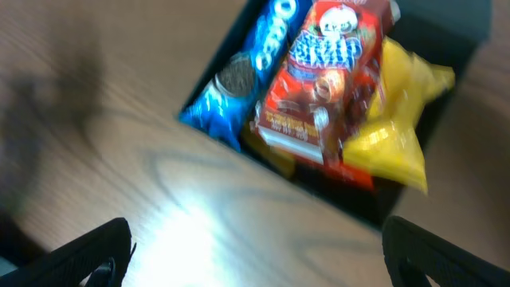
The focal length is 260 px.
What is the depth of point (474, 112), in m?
0.28
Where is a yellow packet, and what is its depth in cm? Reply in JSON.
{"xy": [383, 151], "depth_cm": 18.3}
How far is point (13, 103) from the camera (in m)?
0.33
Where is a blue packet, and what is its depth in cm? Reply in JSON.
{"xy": [217, 114], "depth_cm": 20.8}
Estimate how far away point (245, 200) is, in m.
0.29
